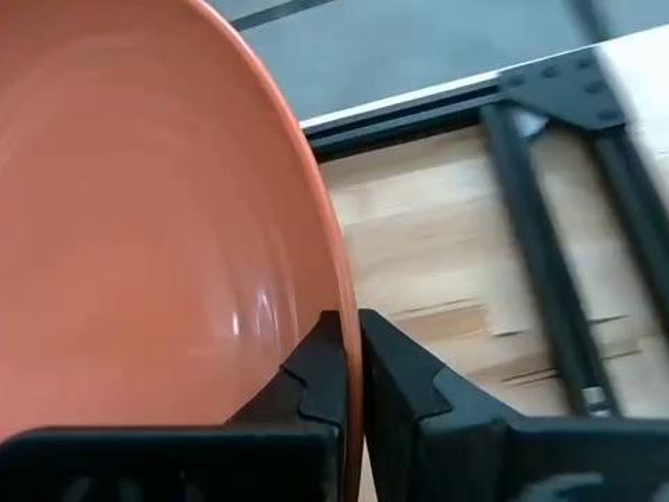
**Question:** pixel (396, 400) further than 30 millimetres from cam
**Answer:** yes

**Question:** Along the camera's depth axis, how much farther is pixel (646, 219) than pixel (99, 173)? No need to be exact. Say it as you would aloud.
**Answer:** one hundred one millimetres

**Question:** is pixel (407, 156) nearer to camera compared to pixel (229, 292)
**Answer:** no

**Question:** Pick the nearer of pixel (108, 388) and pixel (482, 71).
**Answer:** pixel (108, 388)

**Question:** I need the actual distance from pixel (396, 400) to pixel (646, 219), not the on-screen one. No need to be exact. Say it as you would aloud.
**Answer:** two hundred forty millimetres

